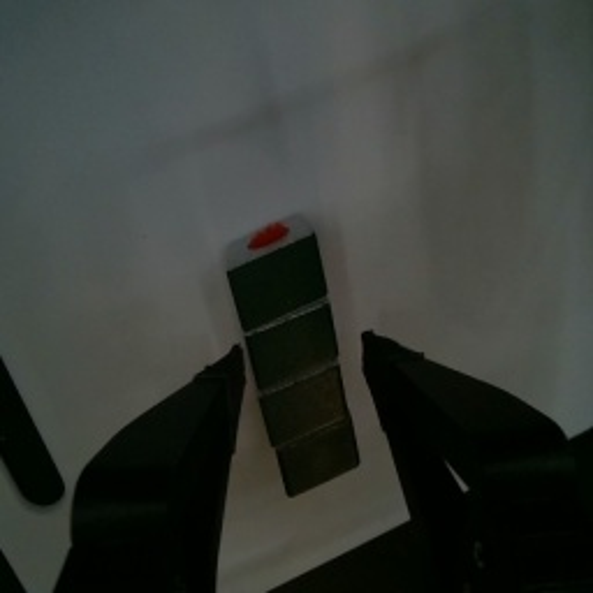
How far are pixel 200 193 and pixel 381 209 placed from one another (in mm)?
76

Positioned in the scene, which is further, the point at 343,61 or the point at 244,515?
the point at 244,515

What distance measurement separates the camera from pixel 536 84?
0.485ft

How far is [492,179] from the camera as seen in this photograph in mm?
157

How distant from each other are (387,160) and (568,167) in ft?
0.269

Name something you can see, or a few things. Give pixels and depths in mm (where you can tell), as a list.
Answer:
- sushi roll (290, 374)
- white cutting board (140, 188): 146 mm

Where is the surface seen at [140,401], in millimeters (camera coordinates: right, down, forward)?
(-74, 36, 171)

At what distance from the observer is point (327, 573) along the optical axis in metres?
0.208

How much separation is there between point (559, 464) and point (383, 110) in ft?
0.367

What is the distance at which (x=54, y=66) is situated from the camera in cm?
13.2

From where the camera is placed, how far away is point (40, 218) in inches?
5.75

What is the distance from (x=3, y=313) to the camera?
0.155 m

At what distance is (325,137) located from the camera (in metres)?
0.147

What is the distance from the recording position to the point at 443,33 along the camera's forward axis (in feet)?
0.460

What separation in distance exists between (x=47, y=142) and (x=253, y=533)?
0.169 m

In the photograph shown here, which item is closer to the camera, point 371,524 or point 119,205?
point 119,205

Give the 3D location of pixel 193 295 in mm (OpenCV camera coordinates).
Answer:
(-46, -1, 159)
